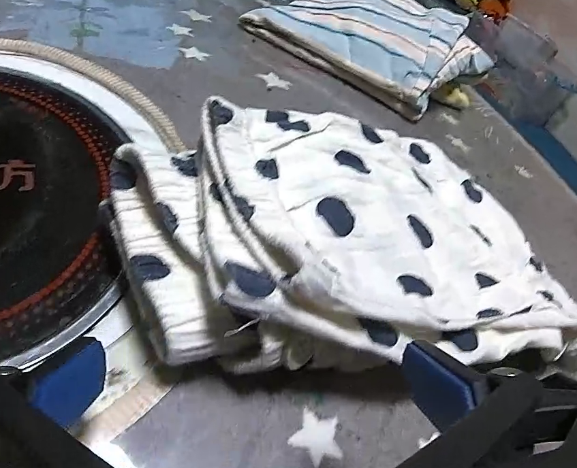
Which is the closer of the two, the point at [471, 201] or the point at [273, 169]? the point at [273, 169]
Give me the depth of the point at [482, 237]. 0.316 m
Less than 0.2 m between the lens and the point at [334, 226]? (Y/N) N
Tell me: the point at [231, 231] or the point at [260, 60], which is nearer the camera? the point at [231, 231]
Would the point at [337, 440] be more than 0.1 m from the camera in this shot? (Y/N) Y
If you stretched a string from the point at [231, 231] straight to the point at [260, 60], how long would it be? 0.286 m
